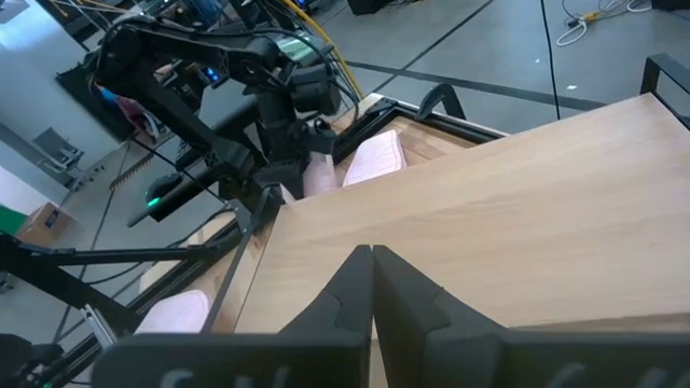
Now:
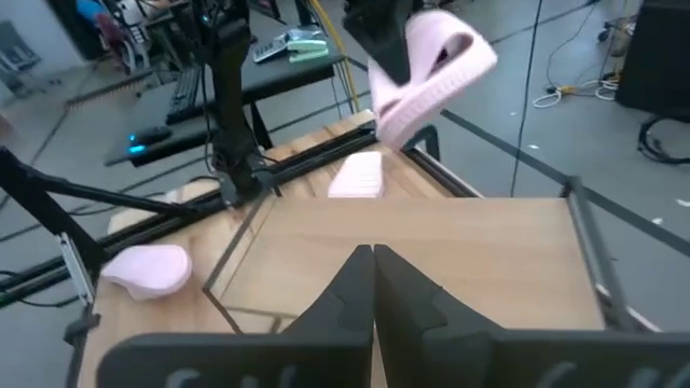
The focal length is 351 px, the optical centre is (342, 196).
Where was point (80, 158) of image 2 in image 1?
[130, 231]
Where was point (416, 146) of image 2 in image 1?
[433, 110]
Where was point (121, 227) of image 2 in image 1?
[149, 285]
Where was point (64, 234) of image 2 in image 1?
[87, 306]
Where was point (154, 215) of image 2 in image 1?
[178, 263]
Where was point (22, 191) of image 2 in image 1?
[29, 272]
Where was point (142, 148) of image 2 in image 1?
[158, 200]
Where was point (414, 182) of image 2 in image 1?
[441, 150]
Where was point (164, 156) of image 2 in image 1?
[183, 203]
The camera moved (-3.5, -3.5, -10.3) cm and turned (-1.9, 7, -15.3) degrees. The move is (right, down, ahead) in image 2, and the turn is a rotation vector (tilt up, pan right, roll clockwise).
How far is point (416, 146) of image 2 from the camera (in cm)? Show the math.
Same point in image 1: (433, 110)
Lens distortion: small
Corrected for the turn = (433, 110) rotated by (1.9, -7, 15.3) degrees = (410, 121)
Parallax in y = 121 - 146 = -25 px
Pixels from centre = 121 - 196 = -75 px
Depth = (focal length * move down - pixels from centre * move ahead) / parallax = (351 * (-3.5) - (-75) * (-10.3)) / (-25) = (-1228.5 - 772.5) / (-25) = -2001 / (-25) = 80.0 cm
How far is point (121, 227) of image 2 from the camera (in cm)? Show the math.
Same point in image 1: (149, 285)
Lens distortion: small
Corrected for the turn = (149, 285) rotated by (1.9, -7, 15.3) degrees = (74, 216)
Parallax in x = 74 - 121 = -47 px
Pixels from centre = 74 - 342 = -268 px
Depth = (focal length * move right - pixels from centre * move ahead) / parallax = (351 * (-3.5) - (-268) * (-10.3)) / (-47) = (-1228.5 - 2760.4) / (-47) = -3988.9 / (-47) = 84.9 cm
